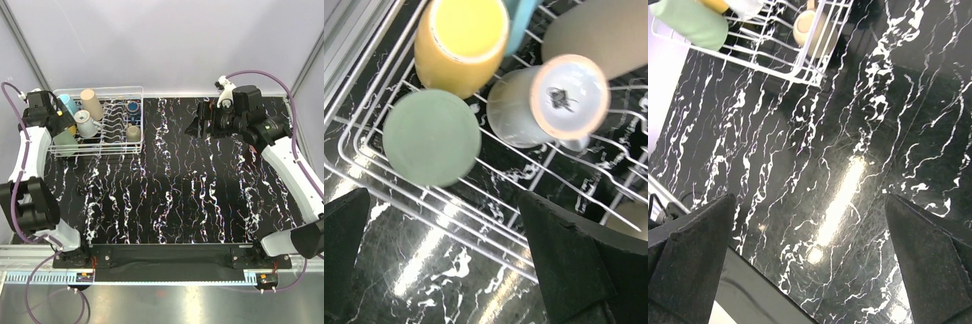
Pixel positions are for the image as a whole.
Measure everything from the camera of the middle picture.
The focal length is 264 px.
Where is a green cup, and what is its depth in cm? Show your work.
Position in the image: (431, 137)
Opposite edges: (382, 136), (481, 140)
Apparent size = √((481 − 382)² + (140 − 136)²) = 99 px
True size ≈ 6.1 cm
Depth = focal length × true size / apparent size = 264 × 6.1 / 99 = 16.3 cm
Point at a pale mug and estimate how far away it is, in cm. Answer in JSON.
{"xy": [565, 94], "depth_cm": 21.1}
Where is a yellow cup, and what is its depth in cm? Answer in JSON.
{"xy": [460, 44], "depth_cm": 18.2}
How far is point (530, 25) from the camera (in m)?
0.317
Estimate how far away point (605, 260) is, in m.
0.071
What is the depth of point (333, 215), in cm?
10.5
